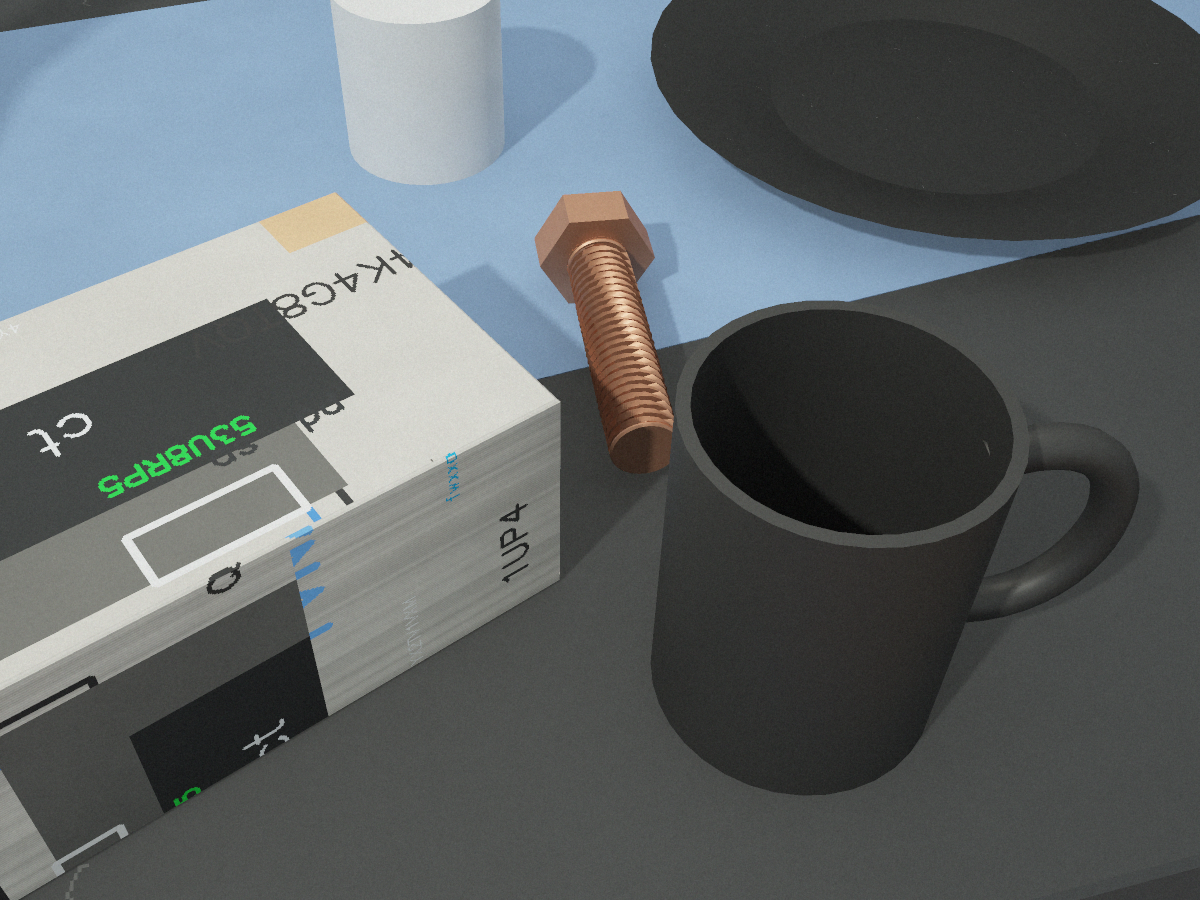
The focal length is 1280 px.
Is the spot at pixel (812, 374) less than 12 centimeters away from where the picture was taken? -> nope
Is the bolt at pixel (612, 320) less than 70 centimeters away from where the picture was taken? -> yep
Is the plate at pixel (947, 108) less than 100 centimeters away from where the picture was taken? -> yep
Is the mug at pixel (830, 613) less than 11 centimeters away from where the picture was taken? -> nope
Is the spot at pixel (347, 107) less than 100 centimeters away from where the picture was taken? -> yep
Is the spot at pixel (564, 430) less than 20 centimeters away from where the picture was taken? -> nope
Which lies at a shorter distance from the camera: the spot at pixel (124, 305) or the spot at pixel (881, 266)? Reply in plain English. -> Looks like the spot at pixel (124, 305).
I'd like to know which is nearer the camera: the spot at pixel (450, 287) or the spot at pixel (1041, 867). Reply in plain English. -> The spot at pixel (1041, 867) is closer.
